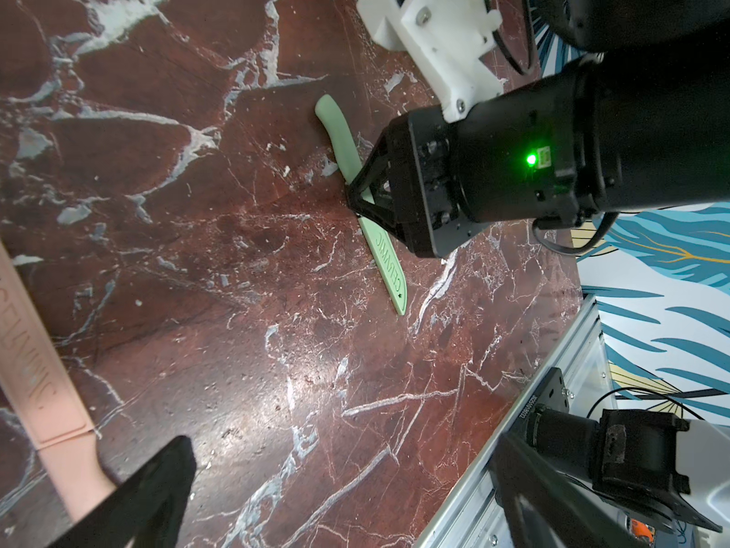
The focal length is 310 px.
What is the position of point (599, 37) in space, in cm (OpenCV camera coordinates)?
(6.9, -6.5, 9.6)

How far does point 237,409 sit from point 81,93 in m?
0.175

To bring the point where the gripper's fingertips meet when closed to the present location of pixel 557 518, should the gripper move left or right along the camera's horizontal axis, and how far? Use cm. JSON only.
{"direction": "right", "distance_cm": 5.0}

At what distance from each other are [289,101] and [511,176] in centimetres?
15.7

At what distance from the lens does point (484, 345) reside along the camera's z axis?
0.360 meters

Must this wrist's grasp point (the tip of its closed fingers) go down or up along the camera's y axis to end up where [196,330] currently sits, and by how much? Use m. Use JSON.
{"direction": "up", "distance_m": 0.020}

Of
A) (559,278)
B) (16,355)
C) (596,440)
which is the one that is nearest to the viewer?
(16,355)

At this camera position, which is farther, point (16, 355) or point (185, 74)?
point (185, 74)

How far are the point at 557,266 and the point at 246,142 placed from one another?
498mm

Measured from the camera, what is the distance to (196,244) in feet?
0.554

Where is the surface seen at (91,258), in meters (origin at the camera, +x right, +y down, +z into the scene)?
(-0.132, -0.007, 0.138)

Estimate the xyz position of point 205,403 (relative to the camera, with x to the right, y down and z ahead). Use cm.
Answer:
(-9.1, 6.9, 16.8)

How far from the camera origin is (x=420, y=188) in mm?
148

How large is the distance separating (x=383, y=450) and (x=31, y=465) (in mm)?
214

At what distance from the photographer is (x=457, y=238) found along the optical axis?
0.168 metres

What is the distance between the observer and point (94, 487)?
0.130m

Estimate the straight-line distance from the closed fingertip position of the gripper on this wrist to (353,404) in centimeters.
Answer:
14.8

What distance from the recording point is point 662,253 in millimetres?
523

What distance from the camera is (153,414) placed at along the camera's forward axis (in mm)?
152

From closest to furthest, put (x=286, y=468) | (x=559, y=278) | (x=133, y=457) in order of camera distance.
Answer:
(x=133, y=457)
(x=286, y=468)
(x=559, y=278)

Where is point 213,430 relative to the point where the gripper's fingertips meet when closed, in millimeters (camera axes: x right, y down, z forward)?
(-80, 34, 75)

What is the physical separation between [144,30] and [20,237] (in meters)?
0.118

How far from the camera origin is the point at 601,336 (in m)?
0.619

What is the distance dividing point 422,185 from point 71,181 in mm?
167

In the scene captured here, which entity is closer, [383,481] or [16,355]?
[16,355]

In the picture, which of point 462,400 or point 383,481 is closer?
point 383,481

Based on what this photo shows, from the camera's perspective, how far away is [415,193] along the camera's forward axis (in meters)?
0.150
